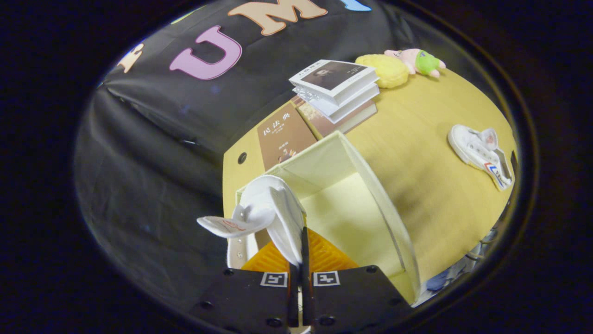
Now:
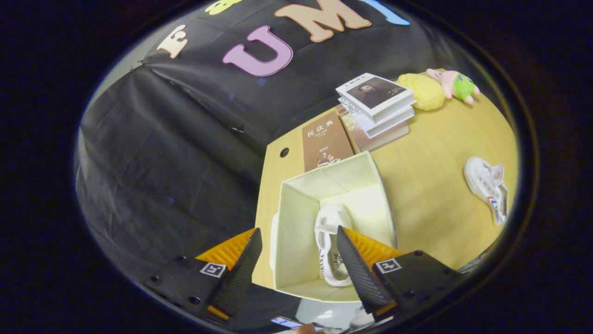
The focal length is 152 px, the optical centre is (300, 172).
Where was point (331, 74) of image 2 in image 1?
[284, 68]
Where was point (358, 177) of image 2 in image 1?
[332, 168]
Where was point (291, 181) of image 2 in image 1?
[248, 185]
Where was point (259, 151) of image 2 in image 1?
[216, 162]
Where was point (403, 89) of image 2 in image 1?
[363, 67]
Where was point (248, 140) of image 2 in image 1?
[202, 151]
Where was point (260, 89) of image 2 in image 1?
[211, 95]
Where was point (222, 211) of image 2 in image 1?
[190, 233]
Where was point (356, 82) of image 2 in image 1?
[311, 69]
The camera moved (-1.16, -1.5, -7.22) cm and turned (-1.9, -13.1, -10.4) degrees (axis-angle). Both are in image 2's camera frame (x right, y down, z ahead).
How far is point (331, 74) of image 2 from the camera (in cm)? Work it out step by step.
Match in image 1: (284, 68)
Lens distortion: too large to triangulate
Estimated depth ≈ 58.9 cm
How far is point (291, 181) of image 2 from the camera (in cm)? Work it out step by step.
Match in image 1: (248, 185)
Lens distortion: small
Corrected for the turn = (248, 185) rotated by (1.9, 13.1, 10.4) degrees = (284, 173)
Disparity in y = 173 − 181 = -8 px, too small to triangulate
Estimated depth ≈ 32.9 cm
